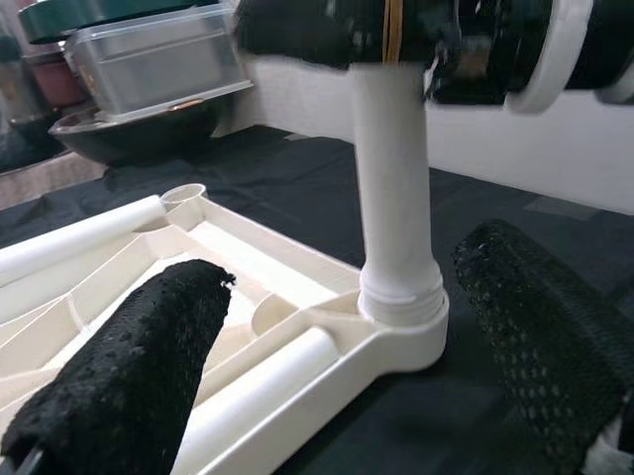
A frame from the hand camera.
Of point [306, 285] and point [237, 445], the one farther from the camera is point [306, 285].
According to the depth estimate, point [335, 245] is 359 millimetres from the camera.
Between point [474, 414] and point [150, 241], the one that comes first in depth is point [474, 414].
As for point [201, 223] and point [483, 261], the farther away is point [201, 223].
